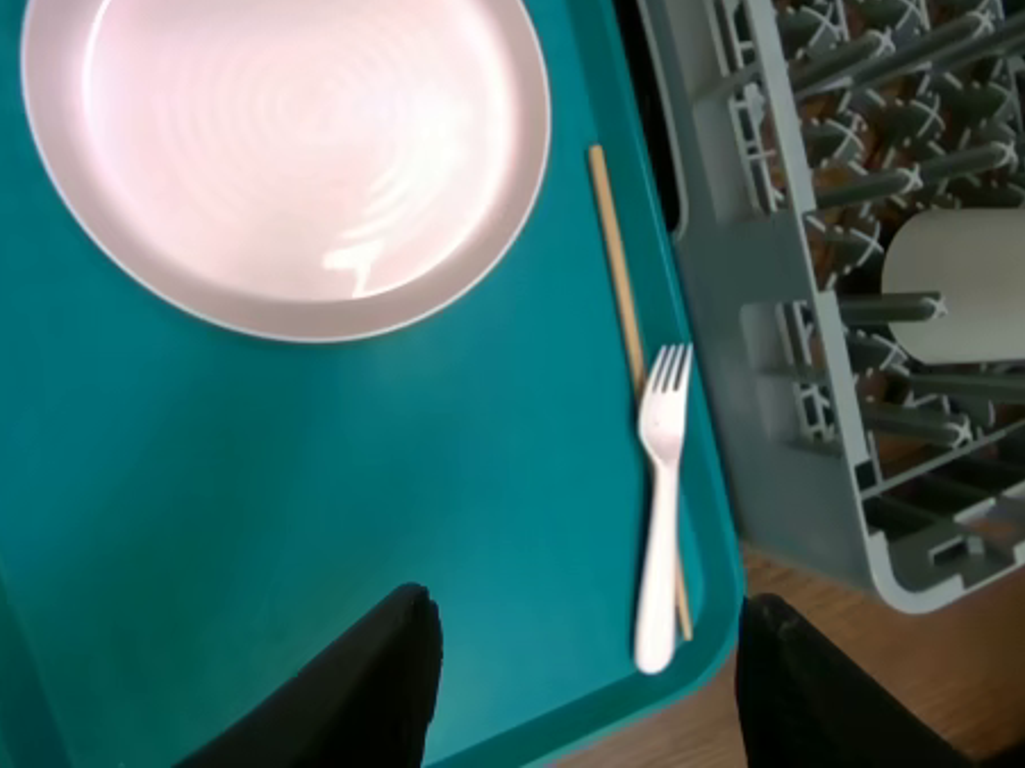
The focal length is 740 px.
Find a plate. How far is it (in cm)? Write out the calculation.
Location: (287, 135)
Edges: (37, 146), (548, 146)
Size in the image = 548 - 37 = 511 px
Actual size ≈ 18.4 cm
Depth = focal length · actual size / size in the image = 740 · 18.4 / 511 = 26.6 cm
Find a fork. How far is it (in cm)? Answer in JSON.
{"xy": [662, 473], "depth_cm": 34.2}
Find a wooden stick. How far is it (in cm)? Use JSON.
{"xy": [619, 291], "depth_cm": 34.2}
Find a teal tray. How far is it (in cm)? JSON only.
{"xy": [203, 516], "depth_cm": 29.1}
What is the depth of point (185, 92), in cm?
27.7
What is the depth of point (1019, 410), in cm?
41.4
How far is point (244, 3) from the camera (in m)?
0.282
